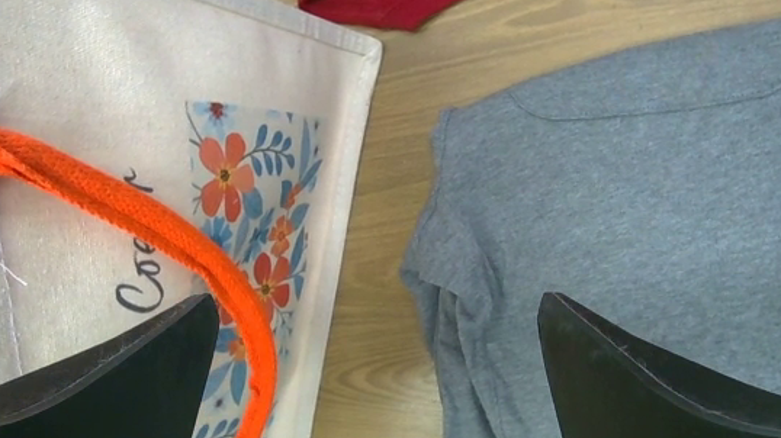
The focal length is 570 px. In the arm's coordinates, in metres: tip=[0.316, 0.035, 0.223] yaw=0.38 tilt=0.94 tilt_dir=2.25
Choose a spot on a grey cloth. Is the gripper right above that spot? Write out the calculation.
Grey cloth: pixel (669, 183)
Going straight down, the gripper lands at: (511, 265)
Error right in the picture ≈ 0.082 m
Error up in the picture ≈ 0.043 m
Picture right, in the arm's axes = (cos(yaw), sin(yaw)) = (cos(0.38), sin(0.38)) = (0.929, 0.371)
Picture up, in the arm's axes = (-sin(yaw), cos(yaw)) = (-0.371, 0.929)
Move = error right × picture right + error up × picture up = 0.082 × (0.929, 0.371) + 0.043 × (-0.371, 0.929) = (0.060, 0.070) m
New position = tip + move = (0.316, 0.035) + (0.060, 0.070) = (0.376, 0.105) m
Length of the move = √(0.060² + 0.070²) = 0.092 m
Lined up (within 0.02 m)? 0.092 ≥ 0.02, so no
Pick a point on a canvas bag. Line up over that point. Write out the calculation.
Canvas bag: pixel (82, 39)
Going straight down, the gripper lands at: (511, 265)
Error right in the picture ≈ -0.111 m
Error up in the picture ≈ 0.087 m
Picture right, in the arm's axes = (cos(yaw), sin(yaw)) = (cos(0.38), sin(0.38)) = (0.929, 0.371)
Picture up, in the arm's axes = (-sin(yaw), cos(yaw)) = (-0.371, 0.929)
Move = error right × picture right + error up × picture up = -0.111 × (0.929, 0.371) + 0.087 × (-0.371, 0.929) = (-0.135, 0.040) m
New position = tip + move = (0.316, 0.035) + (-0.135, 0.040) = (0.181, 0.075) m
Length of the move = √((-0.135)² + 0.040²) = 0.141 m
Lined up already (within 0.02 m)? 0.141 ≥ 0.02, so no
